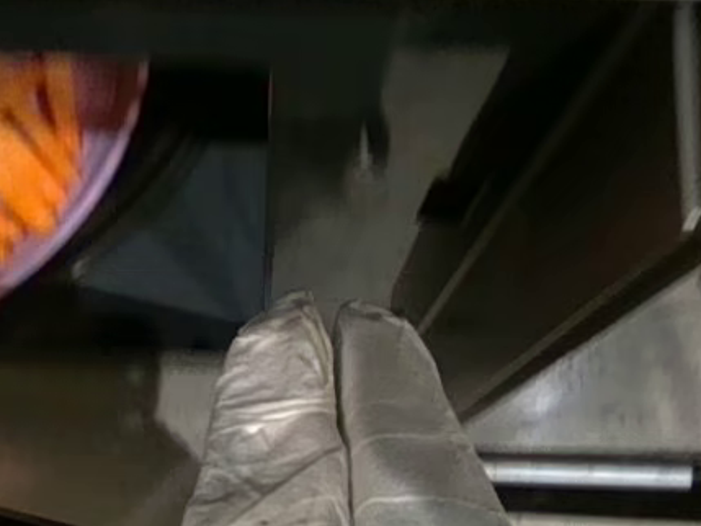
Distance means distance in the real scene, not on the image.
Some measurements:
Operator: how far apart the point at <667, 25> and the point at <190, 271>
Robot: approx. 25.8 cm
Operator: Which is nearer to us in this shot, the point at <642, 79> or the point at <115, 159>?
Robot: the point at <642, 79>
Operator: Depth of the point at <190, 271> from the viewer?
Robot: approx. 36.7 cm
